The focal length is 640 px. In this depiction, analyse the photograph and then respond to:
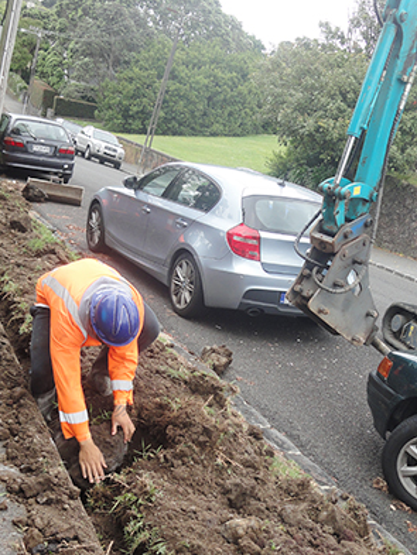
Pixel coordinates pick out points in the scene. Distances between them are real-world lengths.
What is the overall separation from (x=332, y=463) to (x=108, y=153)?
3180 centimetres

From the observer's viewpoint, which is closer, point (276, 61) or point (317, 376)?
point (317, 376)

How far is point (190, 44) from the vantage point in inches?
2437

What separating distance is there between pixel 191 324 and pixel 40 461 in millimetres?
4305

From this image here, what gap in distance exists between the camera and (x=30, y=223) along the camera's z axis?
9.17 m

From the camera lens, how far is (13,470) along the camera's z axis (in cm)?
346

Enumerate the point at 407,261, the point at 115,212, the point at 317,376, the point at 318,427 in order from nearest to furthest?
1. the point at 318,427
2. the point at 317,376
3. the point at 115,212
4. the point at 407,261

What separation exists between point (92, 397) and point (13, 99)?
7123 cm

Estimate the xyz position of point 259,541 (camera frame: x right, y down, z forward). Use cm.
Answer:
(26, 136, 316)

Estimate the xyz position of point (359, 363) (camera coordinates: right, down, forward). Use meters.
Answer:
(1.81, 1.03, 7.51)

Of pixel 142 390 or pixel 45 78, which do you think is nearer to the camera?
pixel 142 390

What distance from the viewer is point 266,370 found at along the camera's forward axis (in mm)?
6747

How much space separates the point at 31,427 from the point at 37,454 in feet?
0.96

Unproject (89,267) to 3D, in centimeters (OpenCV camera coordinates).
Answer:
(-74, -6, 405)

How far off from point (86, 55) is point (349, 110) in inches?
1655

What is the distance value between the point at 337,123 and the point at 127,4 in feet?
139

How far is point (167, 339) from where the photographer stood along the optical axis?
21.5ft

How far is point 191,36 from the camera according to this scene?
220ft

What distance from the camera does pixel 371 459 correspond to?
5236mm

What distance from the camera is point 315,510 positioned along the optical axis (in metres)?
3.60

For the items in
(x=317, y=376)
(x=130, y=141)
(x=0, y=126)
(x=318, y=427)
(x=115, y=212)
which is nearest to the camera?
(x=318, y=427)

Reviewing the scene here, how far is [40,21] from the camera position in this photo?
62608mm
